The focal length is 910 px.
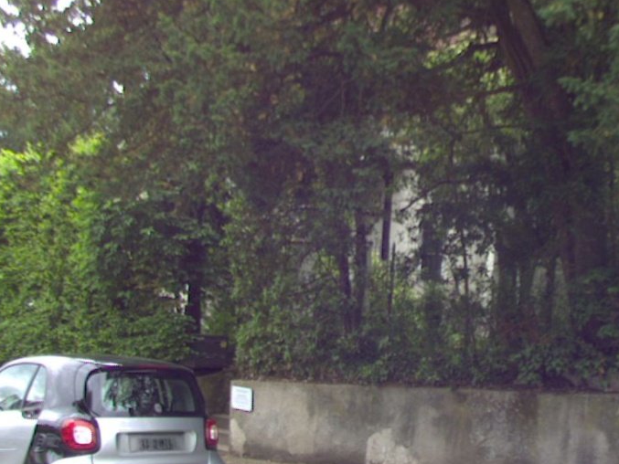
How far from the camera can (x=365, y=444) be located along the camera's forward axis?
35.0ft

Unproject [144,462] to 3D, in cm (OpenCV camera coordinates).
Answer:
(-130, 177, 718)

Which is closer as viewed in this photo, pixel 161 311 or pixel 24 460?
pixel 24 460

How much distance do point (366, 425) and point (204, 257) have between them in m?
5.10

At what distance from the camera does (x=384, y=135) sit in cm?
696

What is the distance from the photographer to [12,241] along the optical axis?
53.1 feet

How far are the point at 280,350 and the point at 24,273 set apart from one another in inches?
233

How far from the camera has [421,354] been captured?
11.0 meters

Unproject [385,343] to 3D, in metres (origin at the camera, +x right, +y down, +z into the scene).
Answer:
(0.94, 1.35, 11.17)

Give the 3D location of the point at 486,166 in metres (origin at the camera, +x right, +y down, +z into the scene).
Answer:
(1.81, -0.65, 9.29)

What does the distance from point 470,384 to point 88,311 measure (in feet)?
23.2

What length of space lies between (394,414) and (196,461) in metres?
3.51

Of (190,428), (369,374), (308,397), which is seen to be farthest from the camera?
(308,397)

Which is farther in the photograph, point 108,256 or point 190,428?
point 108,256

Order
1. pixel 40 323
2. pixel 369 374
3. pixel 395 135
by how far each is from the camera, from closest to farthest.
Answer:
pixel 395 135 → pixel 369 374 → pixel 40 323

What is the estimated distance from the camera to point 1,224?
16.3 m

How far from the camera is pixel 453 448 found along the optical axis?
31.9 ft

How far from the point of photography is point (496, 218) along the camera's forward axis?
10013mm

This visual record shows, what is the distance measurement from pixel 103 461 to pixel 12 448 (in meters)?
0.80

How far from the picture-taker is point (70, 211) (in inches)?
580

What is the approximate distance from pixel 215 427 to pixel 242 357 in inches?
275

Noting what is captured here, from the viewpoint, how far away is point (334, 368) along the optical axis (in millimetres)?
11481

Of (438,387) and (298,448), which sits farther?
(298,448)
